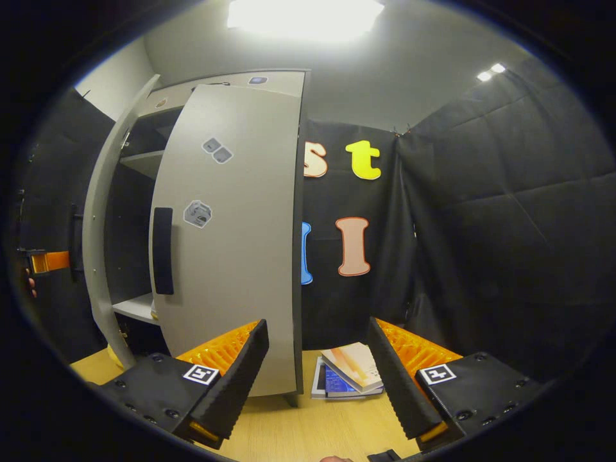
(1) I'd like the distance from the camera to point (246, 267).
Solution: Maybe 357 millimeters.
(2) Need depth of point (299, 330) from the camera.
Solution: 376 millimeters.
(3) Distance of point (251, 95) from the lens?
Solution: It's 382 millimeters away.
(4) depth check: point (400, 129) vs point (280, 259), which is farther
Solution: Point (400, 129) is more distant.
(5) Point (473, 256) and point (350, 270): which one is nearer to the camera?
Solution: Point (473, 256), by the look of it.
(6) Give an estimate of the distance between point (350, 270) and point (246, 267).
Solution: About 737 millimeters.
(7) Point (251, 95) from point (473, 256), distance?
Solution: Close to 901 millimeters.
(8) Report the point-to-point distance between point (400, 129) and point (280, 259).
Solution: My estimate is 1282 millimeters.
